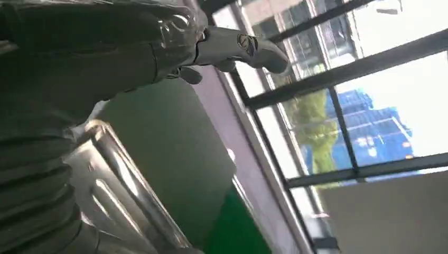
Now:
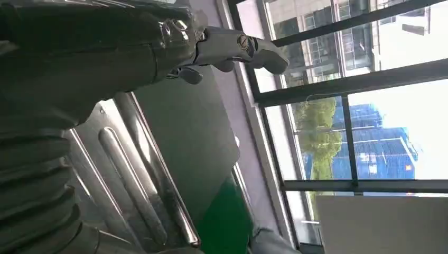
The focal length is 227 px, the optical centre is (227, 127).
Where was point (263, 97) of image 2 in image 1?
[253, 101]
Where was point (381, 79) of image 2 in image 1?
[367, 64]
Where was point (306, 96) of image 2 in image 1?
[296, 92]
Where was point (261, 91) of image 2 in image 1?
[250, 96]
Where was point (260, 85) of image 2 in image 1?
[249, 88]
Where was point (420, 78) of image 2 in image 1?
[402, 57]
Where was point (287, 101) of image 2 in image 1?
[277, 100]
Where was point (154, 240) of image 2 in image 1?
out of view
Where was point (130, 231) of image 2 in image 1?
out of view
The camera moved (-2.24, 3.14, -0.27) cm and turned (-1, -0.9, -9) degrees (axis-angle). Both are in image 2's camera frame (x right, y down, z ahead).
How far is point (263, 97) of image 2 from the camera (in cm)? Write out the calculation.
Same point in image 1: (253, 101)
Lens distortion: small
Without the rotation = (253, 101) rotated by (1, 0.9, 9) degrees = (261, 102)
Shift in y = 102 - 97 = 5 px, too small to triangulate
Estimated depth ~ 247.3 cm
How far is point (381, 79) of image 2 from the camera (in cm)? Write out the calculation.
Same point in image 1: (367, 64)
Lens distortion: small
Without the rotation = (367, 64) rotated by (1, 0.9, 9) degrees = (381, 82)
Shift in y = 82 - 79 = 3 px, too small to triangulate
Estimated depth ~ 195.0 cm
